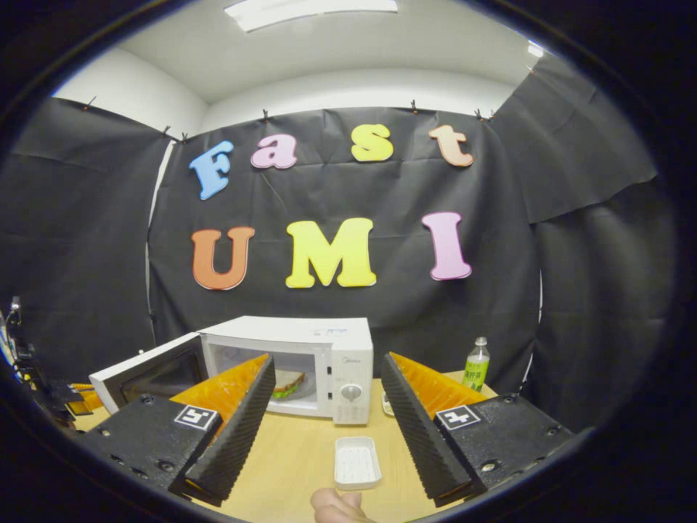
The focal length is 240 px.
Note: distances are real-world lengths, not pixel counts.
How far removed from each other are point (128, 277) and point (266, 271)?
0.709 metres

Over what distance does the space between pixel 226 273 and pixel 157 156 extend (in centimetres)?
93.0

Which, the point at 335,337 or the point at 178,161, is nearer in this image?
the point at 335,337

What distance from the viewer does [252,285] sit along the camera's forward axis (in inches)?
33.98

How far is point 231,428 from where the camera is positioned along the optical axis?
0.058m

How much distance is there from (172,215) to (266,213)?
1.739ft

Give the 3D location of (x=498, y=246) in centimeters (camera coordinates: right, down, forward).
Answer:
(64.3, -7.3, 83.4)

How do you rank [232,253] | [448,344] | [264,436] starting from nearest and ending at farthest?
[264,436]
[448,344]
[232,253]

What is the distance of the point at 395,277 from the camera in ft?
2.763

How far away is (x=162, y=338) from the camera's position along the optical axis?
0.817m

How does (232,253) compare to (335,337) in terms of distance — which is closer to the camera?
(335,337)

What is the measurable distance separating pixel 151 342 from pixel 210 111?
2.383 metres

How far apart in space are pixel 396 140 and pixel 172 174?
1.192 meters

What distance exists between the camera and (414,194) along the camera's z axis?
88.9 centimetres

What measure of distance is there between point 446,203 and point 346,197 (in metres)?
0.419

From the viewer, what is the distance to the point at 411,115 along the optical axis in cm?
95.2

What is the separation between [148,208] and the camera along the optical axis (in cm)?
82.5

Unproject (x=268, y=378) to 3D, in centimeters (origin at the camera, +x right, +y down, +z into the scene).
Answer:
(-4.7, 8.2, 12.0)

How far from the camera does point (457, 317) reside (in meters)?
0.812

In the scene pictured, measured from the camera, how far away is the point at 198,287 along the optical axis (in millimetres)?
855

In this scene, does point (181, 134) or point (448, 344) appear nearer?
point (448, 344)

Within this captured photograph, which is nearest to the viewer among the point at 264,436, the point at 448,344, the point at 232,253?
the point at 264,436

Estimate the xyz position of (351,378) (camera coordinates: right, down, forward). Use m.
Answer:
(0.011, 0.263, 0.407)
